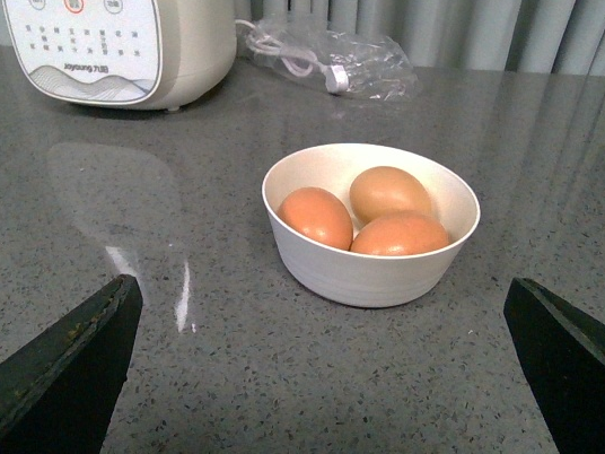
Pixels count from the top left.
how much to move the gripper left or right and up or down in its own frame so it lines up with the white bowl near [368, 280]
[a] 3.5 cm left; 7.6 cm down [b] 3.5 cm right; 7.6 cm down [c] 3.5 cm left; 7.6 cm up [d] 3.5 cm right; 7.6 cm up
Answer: b
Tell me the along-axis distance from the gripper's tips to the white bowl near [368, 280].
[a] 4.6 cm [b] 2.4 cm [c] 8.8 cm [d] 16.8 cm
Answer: c
